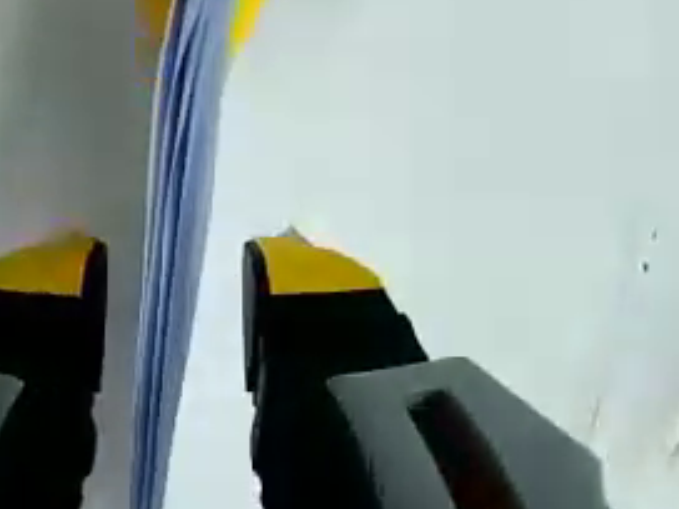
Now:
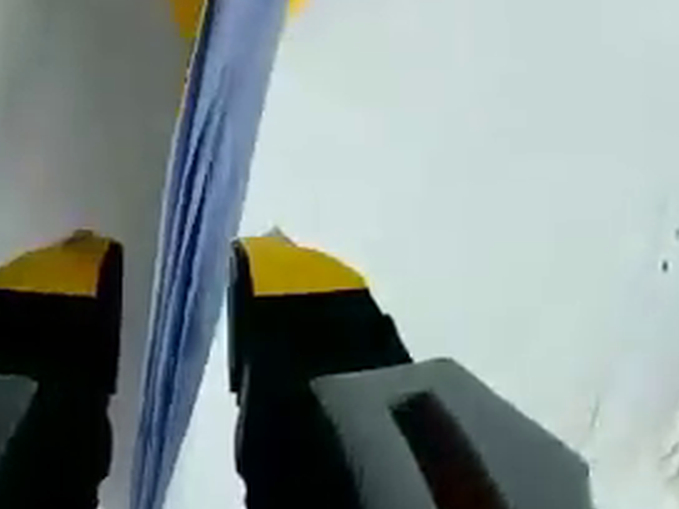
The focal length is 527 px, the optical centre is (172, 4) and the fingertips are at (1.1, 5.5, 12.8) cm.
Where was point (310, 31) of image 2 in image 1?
[267, 58]
